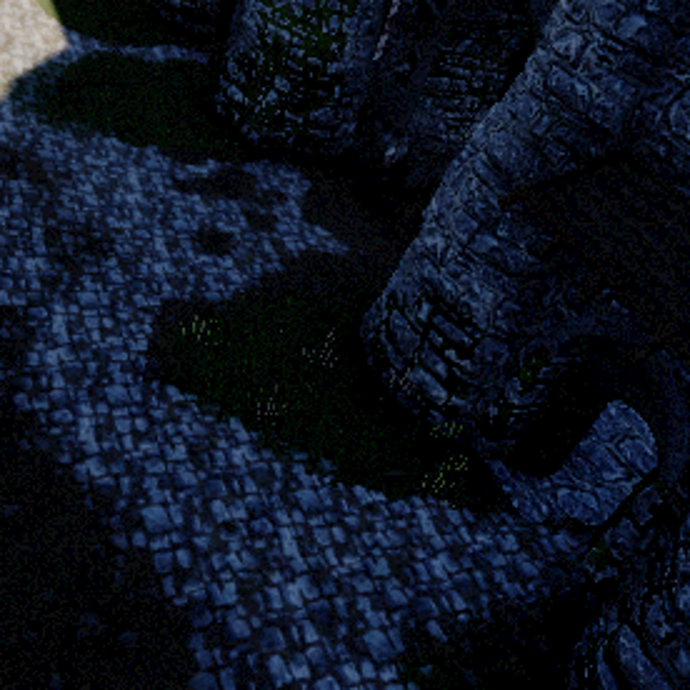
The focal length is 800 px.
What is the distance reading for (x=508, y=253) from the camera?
14616mm

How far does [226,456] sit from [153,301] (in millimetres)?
4400

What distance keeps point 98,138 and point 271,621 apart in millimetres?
14365

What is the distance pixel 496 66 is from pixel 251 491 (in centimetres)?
1603

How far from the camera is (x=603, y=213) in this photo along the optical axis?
1267 cm

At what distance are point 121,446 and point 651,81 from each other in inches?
403

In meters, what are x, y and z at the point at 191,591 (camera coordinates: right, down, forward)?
(-2.33, 3.65, 11.77)

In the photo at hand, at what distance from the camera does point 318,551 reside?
1316 cm

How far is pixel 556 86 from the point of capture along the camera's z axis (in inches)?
529

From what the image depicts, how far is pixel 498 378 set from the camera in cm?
1571

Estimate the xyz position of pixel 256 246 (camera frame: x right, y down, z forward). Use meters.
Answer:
(-2.26, -2.44, 19.50)

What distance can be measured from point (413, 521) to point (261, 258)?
7737mm

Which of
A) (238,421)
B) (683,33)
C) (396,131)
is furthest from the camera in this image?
(396,131)

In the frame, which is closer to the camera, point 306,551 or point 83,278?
point 306,551

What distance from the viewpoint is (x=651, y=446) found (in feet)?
60.9

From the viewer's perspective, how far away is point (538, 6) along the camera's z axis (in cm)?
1882

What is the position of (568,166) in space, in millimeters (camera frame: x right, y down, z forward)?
(3616, -2959, 13555)

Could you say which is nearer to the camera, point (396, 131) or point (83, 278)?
point (83, 278)

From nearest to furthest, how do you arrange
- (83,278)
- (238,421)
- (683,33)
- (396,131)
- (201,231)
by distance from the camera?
(683,33) → (238,421) → (83,278) → (201,231) → (396,131)

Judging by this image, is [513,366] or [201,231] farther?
[201,231]

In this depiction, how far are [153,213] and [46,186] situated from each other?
8.45 ft

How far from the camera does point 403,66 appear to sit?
2363cm

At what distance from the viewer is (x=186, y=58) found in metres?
26.6
